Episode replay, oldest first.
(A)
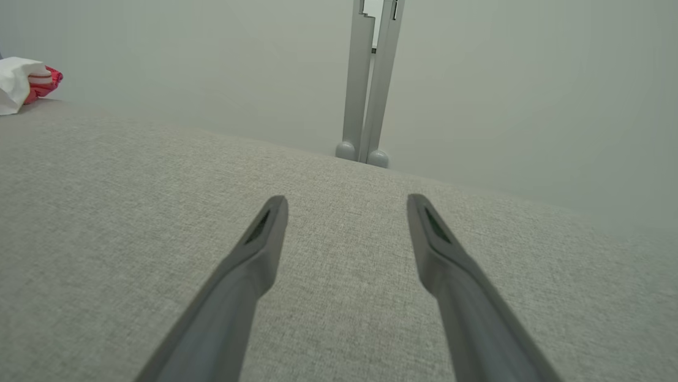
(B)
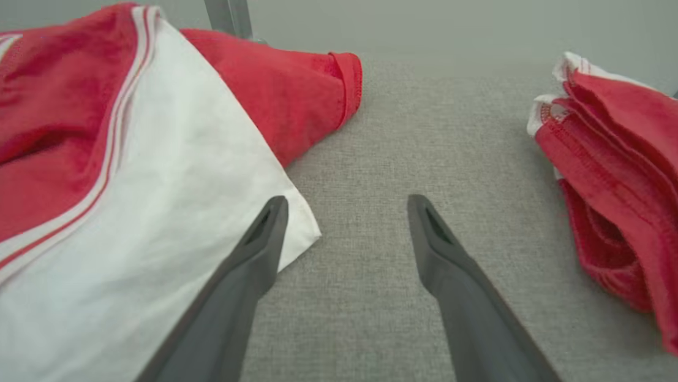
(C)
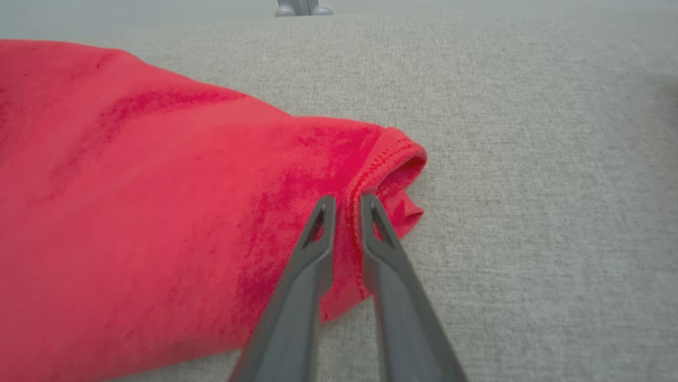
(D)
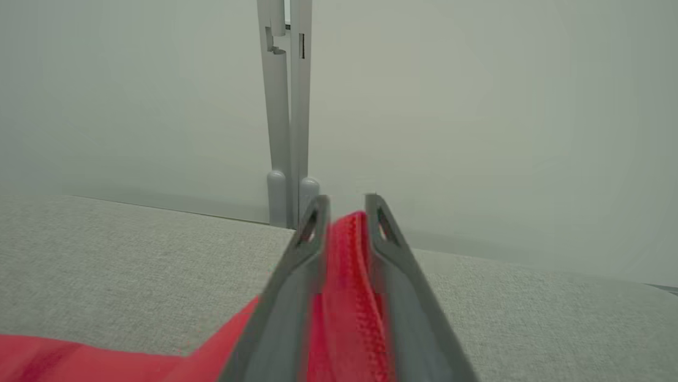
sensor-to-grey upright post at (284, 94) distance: 502 mm
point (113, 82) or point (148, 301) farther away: point (113, 82)
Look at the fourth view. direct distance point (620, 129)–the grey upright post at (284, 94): 535 mm
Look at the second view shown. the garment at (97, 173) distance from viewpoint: 135 mm
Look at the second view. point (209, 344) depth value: 62 mm
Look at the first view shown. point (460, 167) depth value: 556 mm
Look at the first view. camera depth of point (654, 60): 395 mm
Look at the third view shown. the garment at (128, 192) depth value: 134 mm
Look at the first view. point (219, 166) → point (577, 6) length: 500 mm
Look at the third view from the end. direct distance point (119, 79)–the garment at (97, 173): 45 mm
